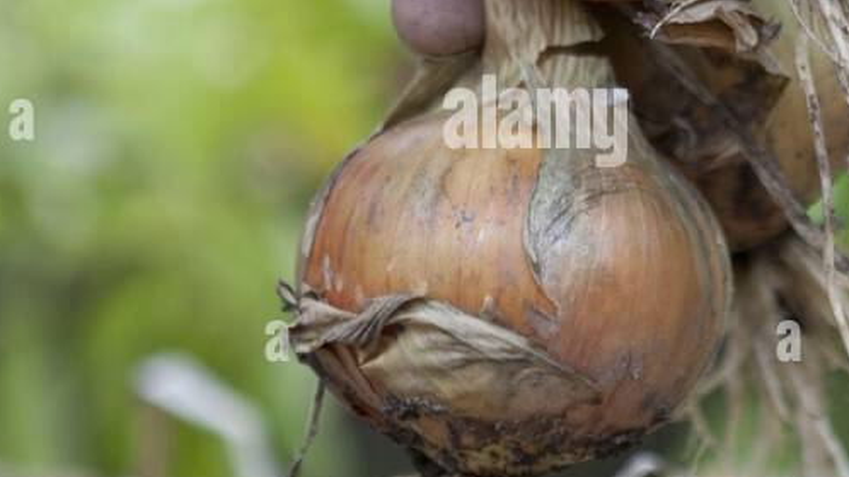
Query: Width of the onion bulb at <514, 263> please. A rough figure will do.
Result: 0.07 metres.
